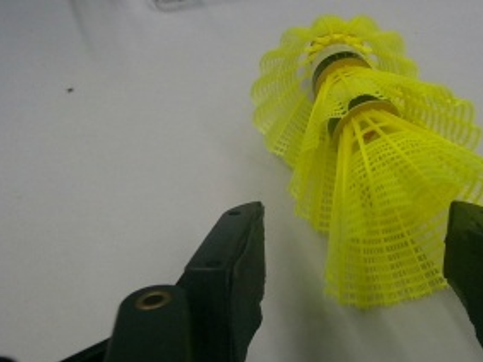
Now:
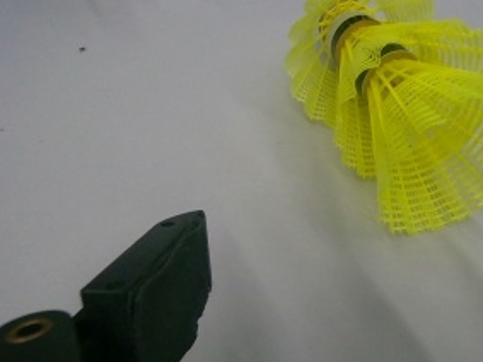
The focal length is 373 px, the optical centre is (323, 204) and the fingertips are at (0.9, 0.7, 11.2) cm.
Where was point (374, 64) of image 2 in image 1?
[342, 116]
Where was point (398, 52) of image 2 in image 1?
[379, 102]
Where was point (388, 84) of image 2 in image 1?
[360, 138]
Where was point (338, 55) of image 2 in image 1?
[317, 89]
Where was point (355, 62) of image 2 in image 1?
[326, 106]
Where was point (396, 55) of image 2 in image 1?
[376, 105]
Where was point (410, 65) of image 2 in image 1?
[389, 121]
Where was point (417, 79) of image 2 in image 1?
[391, 141]
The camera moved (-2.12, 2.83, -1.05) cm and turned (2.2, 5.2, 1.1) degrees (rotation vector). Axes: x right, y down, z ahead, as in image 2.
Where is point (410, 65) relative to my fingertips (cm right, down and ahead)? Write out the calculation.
Match in image 1: (389, 121)
Lens distortion: small
Without the rotation = (389, 121) rotated by (-2.2, -5.2, -1.1) degrees = (353, 136)
Parallax in y = 136 - 65 = 71 px
Pixels from centre = 136 - 204 = -68 px
Depth = (focal length × move down - pixels from centre × move ahead) / parallax = (373 × 2.83 - (-68) × (-1.05)) / 71 = (1055.59 - 71.4) / 71 = 984.19 / 71 = 13.9 cm
Right of the camera = (x - centre x) × depth / focal length = (410 - 323) × 13.9 / 373 = 3.2 cm
Down from the camera = (y - centre y) × depth / focal length = (65 - 204) × 13.9 / 373 = -5.2 cm
From the fingertips = (right, down, depth) - fingertips = (3.2, -5.2, 13.9) - (0.9, 0.7, 11.2) = (2.3, -5.9, 2.7) cm
Between the fingers? no
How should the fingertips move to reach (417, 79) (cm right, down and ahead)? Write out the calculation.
Match in image 1: (391, 141)
Lens distortion: small
Without the rotation = (391, 141) rotated by (-2.2, -5.2, -1.1) degrees = (355, 155)
Parallax in y = 155 - 79 = 76 px
Pixels from centre = 155 - 204 = -49 px
Depth = (focal length × move down - pixels from centre × move ahead) / parallax = (373 × 2.83 - (-49) × (-1.05)) / 76 = (1055.59 - 51.45) / 76 = 1004.14 / 76 = 13.2 cm
Right of the camera = (x - centre x) × depth / focal length = (417 - 323) × 13.2 / 373 = 3.3 cm
Down from the camera = (y - centre y) × depth / focal length = (79 - 204) × 13.2 / 373 = -4.4 cm
From the fingertips = (right, down, depth) - fingertips = (3.3, -4.4, 13.2) - (0.9, 0.7, 11.2) = (2.4, -5.1, 2.0) cm
Between the fingers? no
